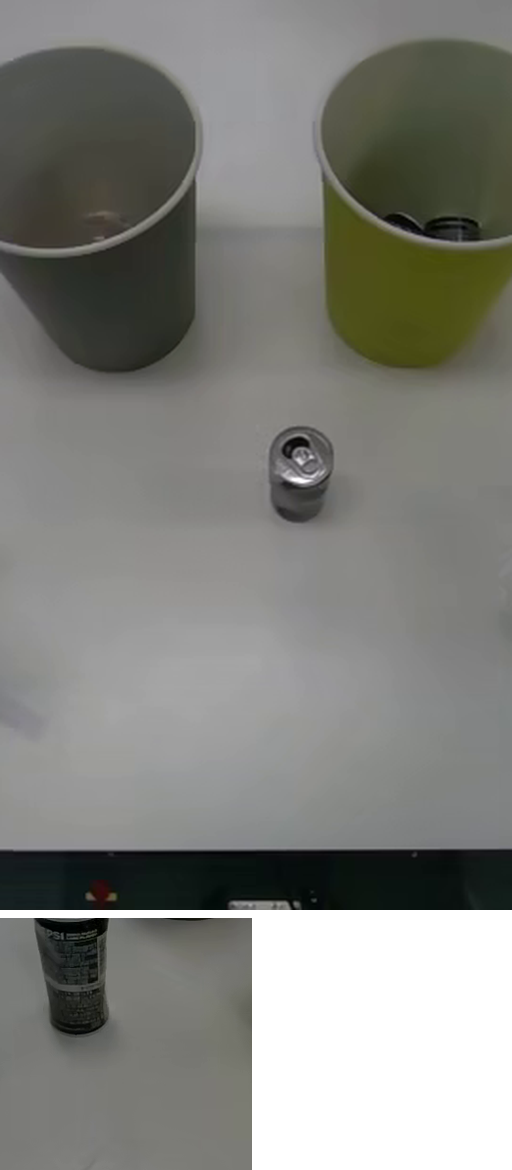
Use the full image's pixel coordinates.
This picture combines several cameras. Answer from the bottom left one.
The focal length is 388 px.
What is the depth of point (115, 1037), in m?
0.318
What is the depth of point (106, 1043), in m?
0.314
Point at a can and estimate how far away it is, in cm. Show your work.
Location: (72, 959)
Edges: (40, 958), (106, 958)
Apparent size = 106 - 40 = 66 px
True size ~ 4.7 cm
Distance from the camera = focal length * true size / apparent size = 388 * 4.7 / 66 = 27.6 cm
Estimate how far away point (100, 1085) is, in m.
0.284
